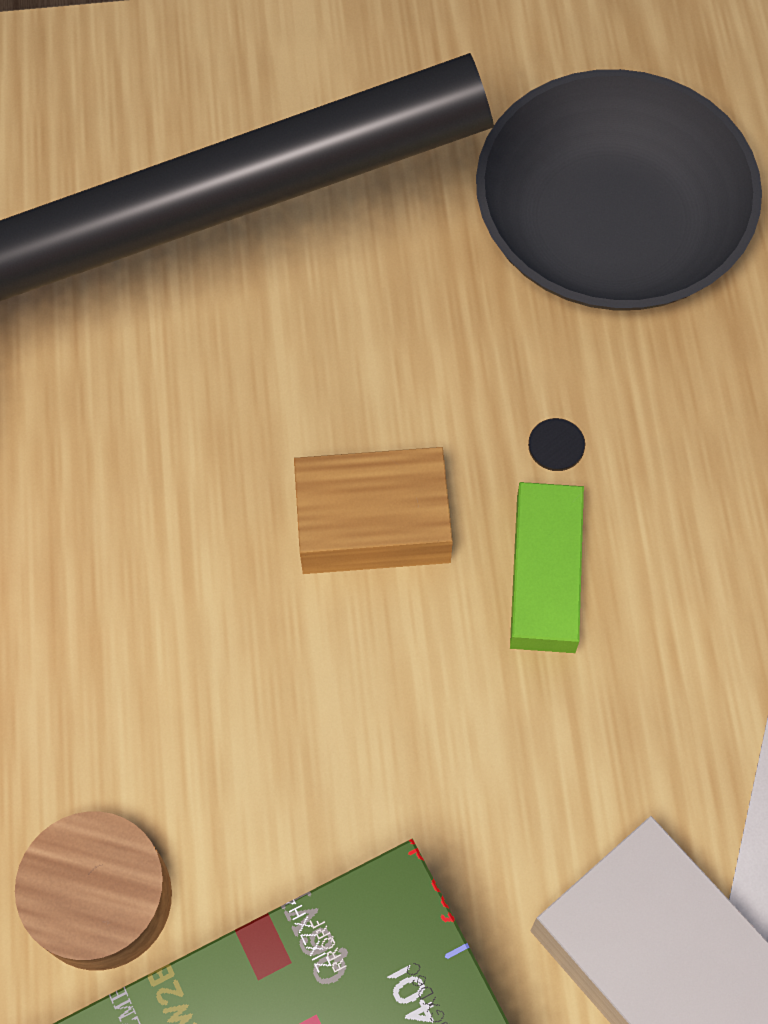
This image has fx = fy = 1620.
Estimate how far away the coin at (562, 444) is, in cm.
55.0
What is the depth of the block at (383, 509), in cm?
51.5
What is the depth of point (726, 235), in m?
0.557
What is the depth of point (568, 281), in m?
0.558
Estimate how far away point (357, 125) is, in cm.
45.0
